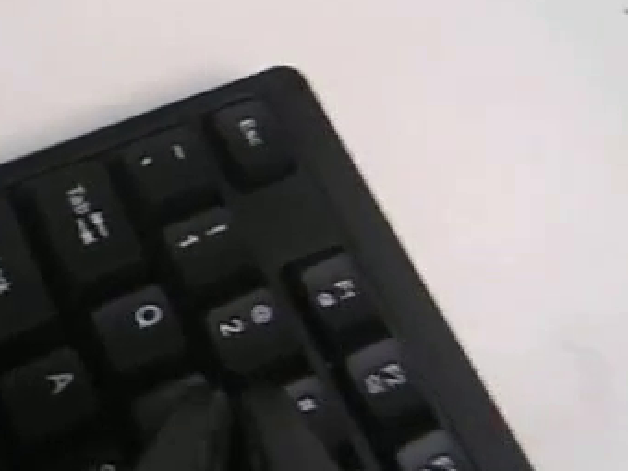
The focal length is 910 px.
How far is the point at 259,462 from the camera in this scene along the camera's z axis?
0.09 m

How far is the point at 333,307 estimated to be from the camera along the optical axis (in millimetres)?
173

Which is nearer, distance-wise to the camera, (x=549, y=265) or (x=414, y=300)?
(x=414, y=300)

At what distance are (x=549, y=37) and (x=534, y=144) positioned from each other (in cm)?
3.4

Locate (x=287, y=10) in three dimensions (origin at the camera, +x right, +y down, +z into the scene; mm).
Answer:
(-7, -56, 227)

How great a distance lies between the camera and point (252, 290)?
17.1 centimetres

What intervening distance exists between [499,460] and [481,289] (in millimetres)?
49

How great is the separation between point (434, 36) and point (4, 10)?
4.19 inches

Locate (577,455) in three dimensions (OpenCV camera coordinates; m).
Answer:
(0.056, 0.047, 0.202)

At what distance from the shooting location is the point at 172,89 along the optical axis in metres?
0.21

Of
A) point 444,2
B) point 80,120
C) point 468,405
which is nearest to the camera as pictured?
point 468,405

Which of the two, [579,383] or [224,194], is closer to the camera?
[224,194]

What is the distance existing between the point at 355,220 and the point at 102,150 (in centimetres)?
5.3

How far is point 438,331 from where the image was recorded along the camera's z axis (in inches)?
7.06

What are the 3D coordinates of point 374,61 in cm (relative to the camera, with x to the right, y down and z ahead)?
(1.5, -4.3, 22.8)

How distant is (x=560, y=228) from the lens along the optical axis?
0.23m

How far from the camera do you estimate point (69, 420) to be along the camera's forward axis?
6.02 inches

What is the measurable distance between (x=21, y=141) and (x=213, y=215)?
0.05 metres

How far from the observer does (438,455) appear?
16.7 cm

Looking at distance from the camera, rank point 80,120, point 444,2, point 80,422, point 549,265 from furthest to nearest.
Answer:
point 444,2, point 549,265, point 80,120, point 80,422

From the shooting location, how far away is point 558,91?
24.1 centimetres

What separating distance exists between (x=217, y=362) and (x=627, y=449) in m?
0.10

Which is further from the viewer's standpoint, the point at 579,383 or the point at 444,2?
the point at 444,2
